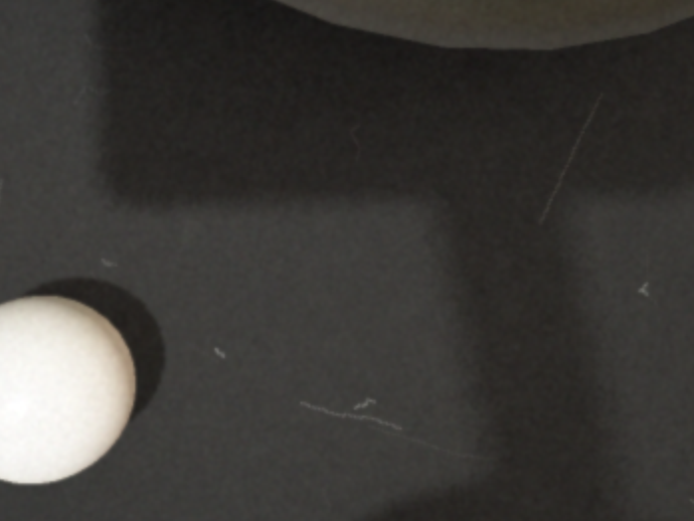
1. Depth of pixel (354, 112) from the viewer, in centimeters? Answer in JSON.
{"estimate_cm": 10.0}
2. distance from camera to pixel (370, 16), in centimeters? Answer in JSON.
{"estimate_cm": 7.9}
3. Depth reading at pixel (496, 86), in centimeters? Answer in JSON.
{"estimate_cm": 10.4}
4. distance from camera to pixel (273, 245), in centimeters? Answer in JSON.
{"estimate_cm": 9.8}
5. Pixel (476, 130) is how far from the camera, in centimeters? Answer in JSON.
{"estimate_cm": 10.4}
